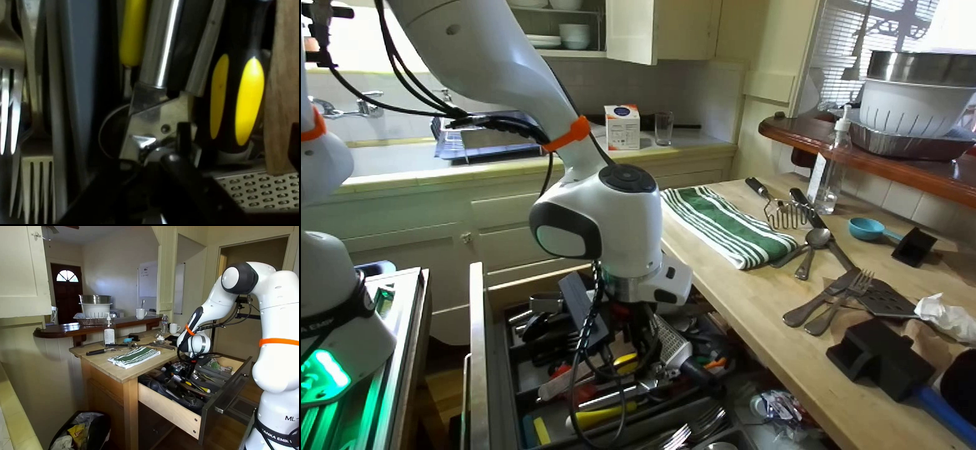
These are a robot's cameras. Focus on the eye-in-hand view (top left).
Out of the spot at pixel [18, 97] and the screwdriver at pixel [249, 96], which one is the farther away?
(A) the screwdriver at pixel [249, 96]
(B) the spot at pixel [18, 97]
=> B
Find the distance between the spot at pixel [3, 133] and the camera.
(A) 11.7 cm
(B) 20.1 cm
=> B
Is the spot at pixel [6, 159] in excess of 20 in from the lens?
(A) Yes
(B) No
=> B
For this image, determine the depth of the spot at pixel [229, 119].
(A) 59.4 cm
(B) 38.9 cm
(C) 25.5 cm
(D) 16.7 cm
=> D
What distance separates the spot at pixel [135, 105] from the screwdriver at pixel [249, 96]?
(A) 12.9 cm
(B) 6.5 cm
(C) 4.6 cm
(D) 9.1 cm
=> B
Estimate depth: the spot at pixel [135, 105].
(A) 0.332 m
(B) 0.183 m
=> B
